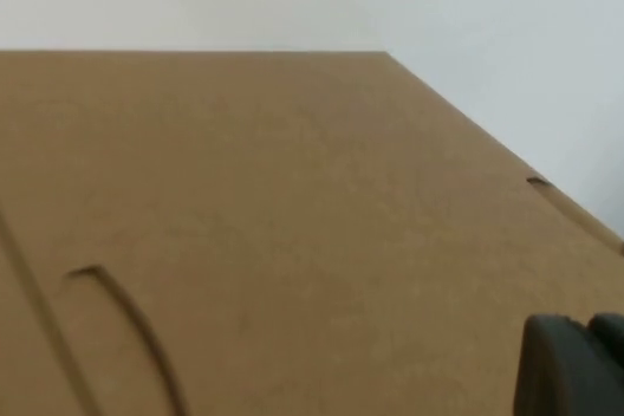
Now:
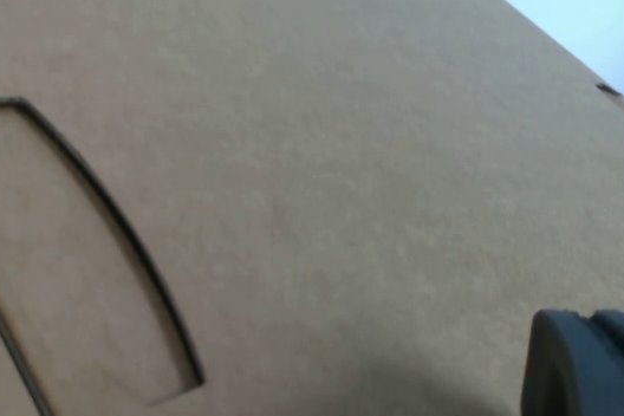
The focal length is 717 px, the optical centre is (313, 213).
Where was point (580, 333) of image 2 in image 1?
on the gripper
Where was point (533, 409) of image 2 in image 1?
on the gripper
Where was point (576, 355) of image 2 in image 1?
on the gripper
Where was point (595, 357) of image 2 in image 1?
on the gripper
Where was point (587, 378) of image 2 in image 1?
on the gripper
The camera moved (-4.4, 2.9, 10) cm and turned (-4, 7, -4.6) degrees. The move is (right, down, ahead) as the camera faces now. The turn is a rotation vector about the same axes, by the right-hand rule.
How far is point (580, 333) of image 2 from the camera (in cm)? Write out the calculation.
Match in image 1: it moves with the camera, so can't triangulate
Estimated depth: about 10.6 cm
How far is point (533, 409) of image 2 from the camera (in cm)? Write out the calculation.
Match in image 1: it moves with the camera, so can't triangulate
Estimated depth: about 11.3 cm
